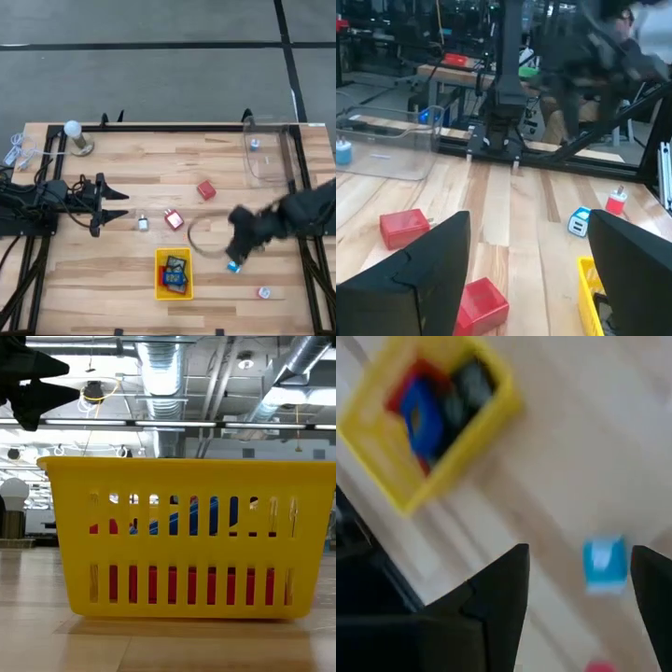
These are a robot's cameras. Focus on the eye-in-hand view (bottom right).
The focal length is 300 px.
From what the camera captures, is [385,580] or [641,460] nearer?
[641,460]

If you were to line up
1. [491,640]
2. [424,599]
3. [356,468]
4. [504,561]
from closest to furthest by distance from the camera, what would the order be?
[491,640] → [504,561] → [424,599] → [356,468]

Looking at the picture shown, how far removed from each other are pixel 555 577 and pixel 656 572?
202mm

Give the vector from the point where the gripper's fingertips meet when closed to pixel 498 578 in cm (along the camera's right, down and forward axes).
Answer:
(-3.0, 0.0, -2.8)

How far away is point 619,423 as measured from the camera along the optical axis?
23.3 cm

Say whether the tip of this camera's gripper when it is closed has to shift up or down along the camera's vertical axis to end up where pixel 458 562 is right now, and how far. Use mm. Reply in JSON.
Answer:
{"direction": "down", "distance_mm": 41}

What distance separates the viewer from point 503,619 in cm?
7.3

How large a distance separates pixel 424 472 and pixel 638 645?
9.98 inches

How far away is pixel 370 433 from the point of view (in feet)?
1.043

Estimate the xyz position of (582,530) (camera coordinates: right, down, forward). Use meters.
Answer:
(0.069, 0.023, 0.257)

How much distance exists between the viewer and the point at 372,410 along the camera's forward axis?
0.307 metres

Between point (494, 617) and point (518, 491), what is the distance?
22.1cm

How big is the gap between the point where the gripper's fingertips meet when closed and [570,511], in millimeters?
158

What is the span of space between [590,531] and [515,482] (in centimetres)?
8.2

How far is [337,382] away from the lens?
1.243ft

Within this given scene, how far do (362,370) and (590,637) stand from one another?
0.366 meters

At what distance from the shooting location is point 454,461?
256 mm

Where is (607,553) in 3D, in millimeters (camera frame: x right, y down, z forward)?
(78, 37, 217)

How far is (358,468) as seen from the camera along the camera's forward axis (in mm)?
378

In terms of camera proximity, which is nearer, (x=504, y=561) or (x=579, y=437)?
(x=504, y=561)

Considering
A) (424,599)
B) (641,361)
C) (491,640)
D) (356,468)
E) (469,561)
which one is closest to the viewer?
(491,640)

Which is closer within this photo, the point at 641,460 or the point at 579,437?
the point at 641,460

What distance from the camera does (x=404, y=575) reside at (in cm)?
36.0

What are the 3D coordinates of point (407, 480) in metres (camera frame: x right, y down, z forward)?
(-0.091, -0.023, 0.308)

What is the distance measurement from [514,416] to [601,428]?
0.081 meters

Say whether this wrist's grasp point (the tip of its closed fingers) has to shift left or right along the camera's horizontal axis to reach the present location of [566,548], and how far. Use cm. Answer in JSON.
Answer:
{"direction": "right", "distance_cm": 2.8}

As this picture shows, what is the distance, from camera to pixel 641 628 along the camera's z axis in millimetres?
242
